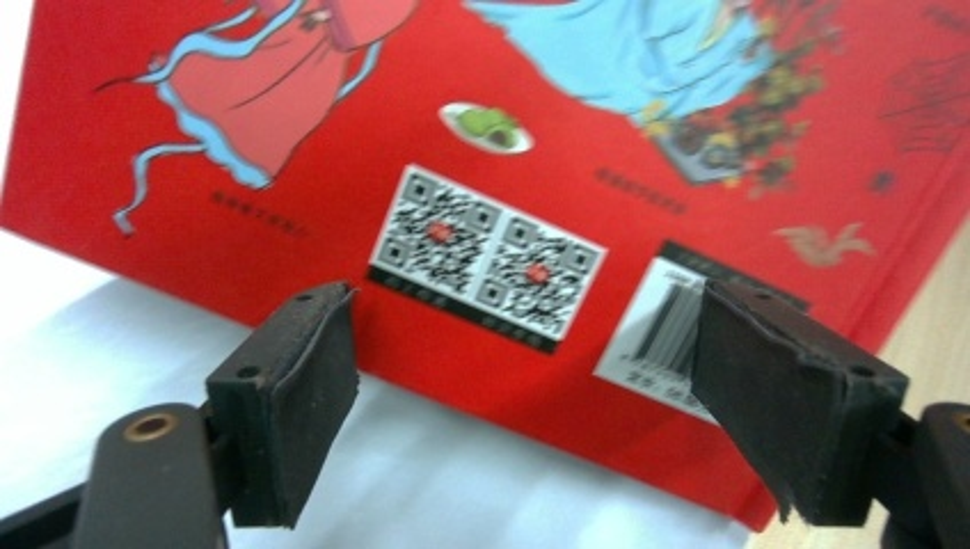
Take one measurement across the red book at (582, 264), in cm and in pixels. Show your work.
Physical size ≈ 17.1 cm
Edges: (97, 264), (932, 264)
Size in pixels = 932 - 97 = 835 px
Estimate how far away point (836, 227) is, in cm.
9.5
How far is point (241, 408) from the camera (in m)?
0.060
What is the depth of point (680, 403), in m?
0.099
